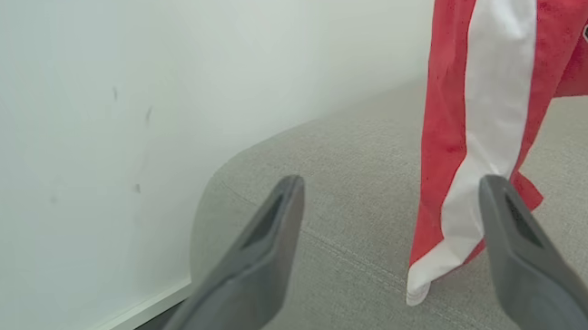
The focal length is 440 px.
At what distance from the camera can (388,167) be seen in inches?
19.03

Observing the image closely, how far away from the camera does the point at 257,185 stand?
0.491m

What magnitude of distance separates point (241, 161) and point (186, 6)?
0.215m

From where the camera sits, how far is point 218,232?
50.4 cm

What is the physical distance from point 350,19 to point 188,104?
13.49 inches

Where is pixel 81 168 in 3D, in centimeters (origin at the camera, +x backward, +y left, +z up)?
(-57.1, 24.4, -0.4)

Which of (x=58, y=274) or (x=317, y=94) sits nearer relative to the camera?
(x=58, y=274)

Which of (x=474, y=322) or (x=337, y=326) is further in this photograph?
(x=337, y=326)

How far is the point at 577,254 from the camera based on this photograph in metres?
0.343

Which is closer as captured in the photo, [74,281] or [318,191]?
[318,191]

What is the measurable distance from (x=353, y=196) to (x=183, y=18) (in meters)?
0.328

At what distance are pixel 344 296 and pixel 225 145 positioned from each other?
37.2 centimetres

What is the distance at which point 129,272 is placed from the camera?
0.659 metres

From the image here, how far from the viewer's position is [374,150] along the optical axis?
0.515m

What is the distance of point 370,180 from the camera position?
18.20 inches

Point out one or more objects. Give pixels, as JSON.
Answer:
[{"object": "red shorts", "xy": [524, 54]}]

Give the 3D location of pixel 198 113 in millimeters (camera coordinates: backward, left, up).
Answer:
(-654, 129, 72)

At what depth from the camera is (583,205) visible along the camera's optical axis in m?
0.395
